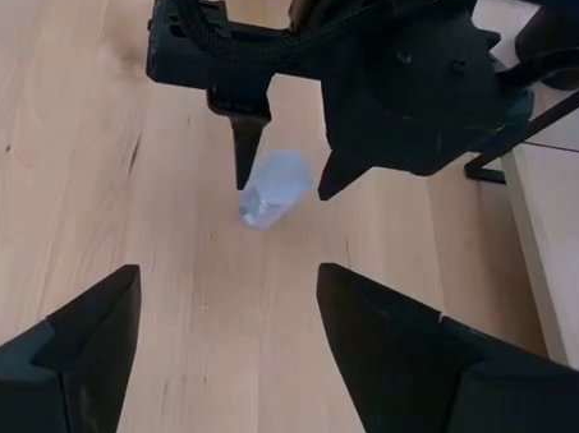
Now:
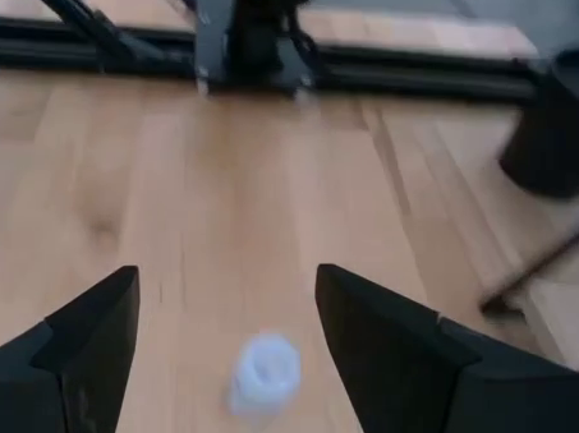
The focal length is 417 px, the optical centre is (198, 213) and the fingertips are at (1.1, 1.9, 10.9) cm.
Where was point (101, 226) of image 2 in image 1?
[133, 57]
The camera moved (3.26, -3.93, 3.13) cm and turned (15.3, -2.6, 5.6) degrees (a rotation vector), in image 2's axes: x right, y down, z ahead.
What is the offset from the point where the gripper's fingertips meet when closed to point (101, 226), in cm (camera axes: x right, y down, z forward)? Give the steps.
Same point in image 1: (133, 57)
Lens distortion: small
Without the rotation = (133, 57) rotated by (-15.3, 2.6, -5.6) degrees = (147, 181)
Parallax in x = 147 - 101 = 46 px
Pixels from centre = 147 - 198 = -51 px
Depth = (focal length * move right - pixels from centre * move ahead) / parallax = (417 * 3.26 - (-51) * 3.13) / 46 = (1359.42 - (-159.63)) / 46 = 1519.05 / 46 = 33.0 cm
Right of the camera = (x - centre x) * depth / focal length = (101 - 198) * 33.0 / 417 = -7.7 cm
Down from the camera = (y - centre y) * depth / focal length = (226 - 213) * 33.0 / 417 = 1.0 cm
From the fingertips = (right, down, depth) - fingertips = (-7.7, 1.0, 33.0) - (1.1, 1.9, 10.9) = (-8.8, -0.9, 22.1) cm
Would closing now pinch that exact spot? no
